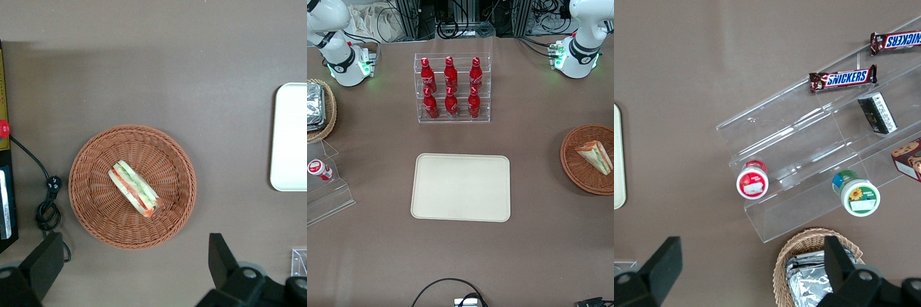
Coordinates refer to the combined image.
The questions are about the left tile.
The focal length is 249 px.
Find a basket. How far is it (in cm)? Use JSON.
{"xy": [94, 204], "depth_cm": 61.6}
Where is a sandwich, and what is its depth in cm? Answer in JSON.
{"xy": [136, 189], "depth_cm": 53.0}
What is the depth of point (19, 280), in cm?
10.0
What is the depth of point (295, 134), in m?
0.608
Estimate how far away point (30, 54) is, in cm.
58.4
